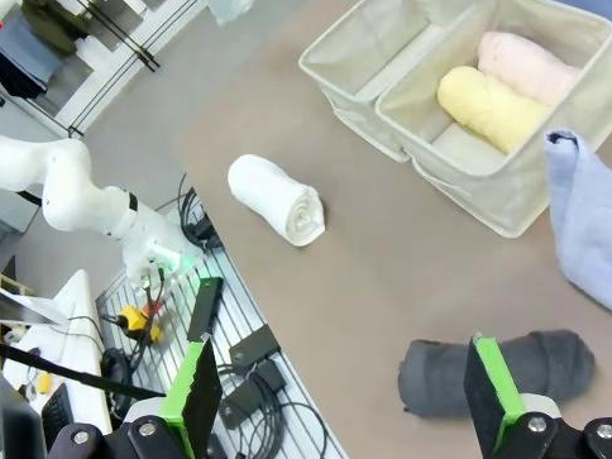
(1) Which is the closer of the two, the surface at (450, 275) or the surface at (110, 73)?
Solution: the surface at (450, 275)
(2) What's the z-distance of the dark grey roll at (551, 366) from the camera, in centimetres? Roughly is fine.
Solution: approximately 39 cm
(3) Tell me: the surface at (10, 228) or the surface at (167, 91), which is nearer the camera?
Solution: the surface at (167, 91)
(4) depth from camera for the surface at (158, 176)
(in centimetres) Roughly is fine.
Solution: approximately 283 cm
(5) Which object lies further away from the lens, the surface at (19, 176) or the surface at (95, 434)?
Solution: the surface at (19, 176)
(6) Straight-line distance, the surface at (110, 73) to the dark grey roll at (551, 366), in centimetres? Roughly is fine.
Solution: approximately 440 cm
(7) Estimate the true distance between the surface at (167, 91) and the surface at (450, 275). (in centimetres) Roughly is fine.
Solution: approximately 333 cm
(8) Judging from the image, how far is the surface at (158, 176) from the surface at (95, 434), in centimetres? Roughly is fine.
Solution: approximately 291 cm
